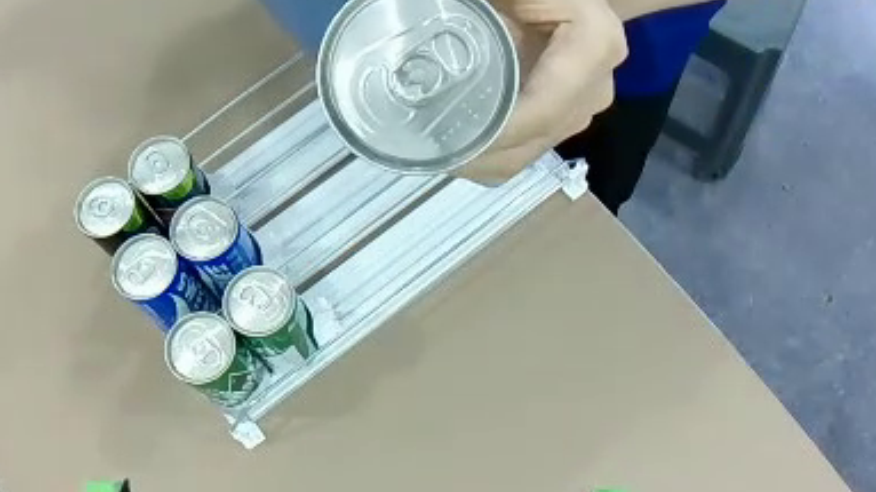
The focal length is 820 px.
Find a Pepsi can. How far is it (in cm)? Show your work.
Pixel: (152, 278)
Edges: (139, 305), (186, 261)
Apparent span = sqrt((186 - 139)^2 + (305 - 261)^2) = 64 px
Real span ≈ 4.7 cm
Depth = focal length * real span / apparent span = 820 * 4.7 / 64 = 60.2 cm
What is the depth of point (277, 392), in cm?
68.8
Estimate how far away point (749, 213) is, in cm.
160.0
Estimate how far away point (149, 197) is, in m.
0.642
